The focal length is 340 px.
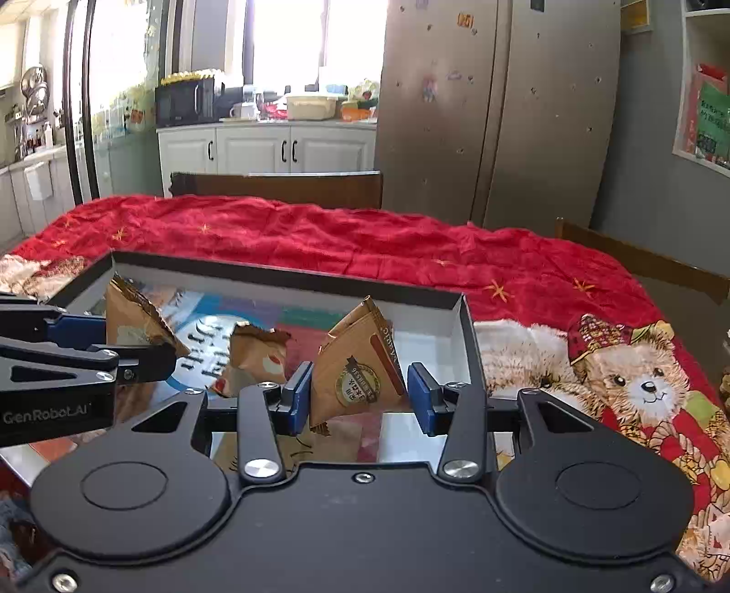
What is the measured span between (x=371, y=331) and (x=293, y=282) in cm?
13.8

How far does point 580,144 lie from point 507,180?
343 mm

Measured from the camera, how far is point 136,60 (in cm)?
135.6

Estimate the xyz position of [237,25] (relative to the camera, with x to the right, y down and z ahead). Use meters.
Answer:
(-0.799, -1.675, 1.589)

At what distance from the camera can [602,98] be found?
2.916 ft

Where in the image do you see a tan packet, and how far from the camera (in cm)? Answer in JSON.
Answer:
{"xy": [358, 370], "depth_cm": 12.0}

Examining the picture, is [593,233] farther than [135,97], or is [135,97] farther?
[135,97]

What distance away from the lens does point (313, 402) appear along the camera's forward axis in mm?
116

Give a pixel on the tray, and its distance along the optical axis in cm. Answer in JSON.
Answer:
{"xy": [291, 276], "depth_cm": 24.9}

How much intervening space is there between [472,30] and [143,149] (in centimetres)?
193.0

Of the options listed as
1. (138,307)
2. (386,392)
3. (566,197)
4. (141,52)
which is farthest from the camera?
(141,52)

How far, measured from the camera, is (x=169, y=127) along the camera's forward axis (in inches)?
62.60

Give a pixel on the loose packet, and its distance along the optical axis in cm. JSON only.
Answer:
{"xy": [255, 356], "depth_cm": 15.6}

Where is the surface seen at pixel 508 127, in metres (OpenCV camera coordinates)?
(0.519, -0.570, 1.041)

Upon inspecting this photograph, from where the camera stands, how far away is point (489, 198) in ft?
3.894

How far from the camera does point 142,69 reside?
142.5cm

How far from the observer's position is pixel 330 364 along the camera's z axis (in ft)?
0.394

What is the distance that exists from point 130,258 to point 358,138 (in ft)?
4.671

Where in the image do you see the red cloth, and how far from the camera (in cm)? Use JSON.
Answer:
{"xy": [365, 236], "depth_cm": 38.8}

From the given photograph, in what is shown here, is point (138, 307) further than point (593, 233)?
No

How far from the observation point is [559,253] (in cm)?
39.3
